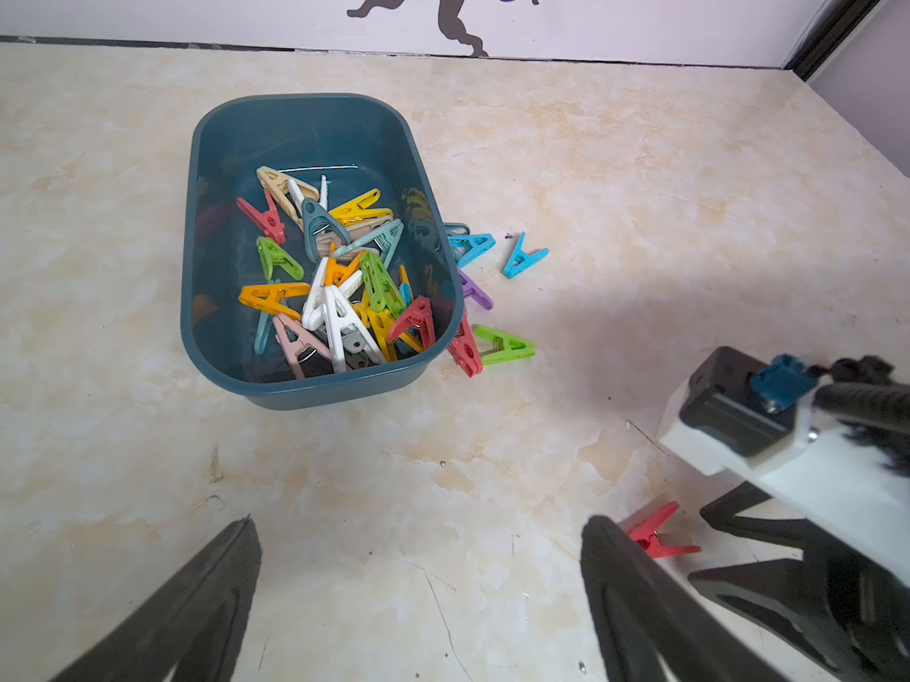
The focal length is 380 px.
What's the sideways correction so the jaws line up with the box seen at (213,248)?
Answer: Roughly 13.7 centimeters left for the box seen at (213,248).
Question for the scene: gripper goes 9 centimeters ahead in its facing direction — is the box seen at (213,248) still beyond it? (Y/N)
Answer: Y
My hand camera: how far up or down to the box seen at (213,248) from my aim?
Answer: Moving 1.6 centimeters up aligns it.
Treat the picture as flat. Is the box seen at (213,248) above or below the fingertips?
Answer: In the picture, the box seen at (213,248) is above the fingertips.
